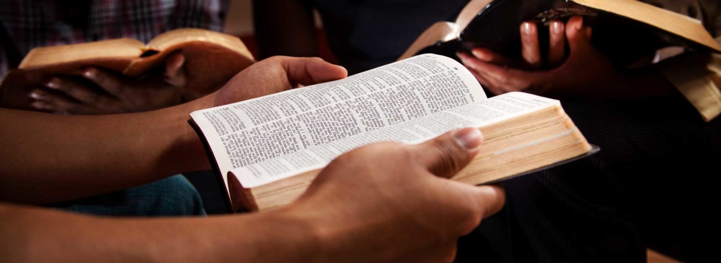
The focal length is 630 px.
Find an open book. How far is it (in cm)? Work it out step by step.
Position in the image: (371, 114)
Endpoints: (204, 140), (564, 114)
Size in pixels = sqrt((564 - 204)^2 + (140 - 114)^2) = 361 px
Actual size: about 25.0 cm
Depth = focal length * actual size / size in pixels = 630 * 25.0 / 361 = 43.6 cm
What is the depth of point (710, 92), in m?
0.586
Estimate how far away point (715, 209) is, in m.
0.622
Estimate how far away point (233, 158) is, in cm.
42.4
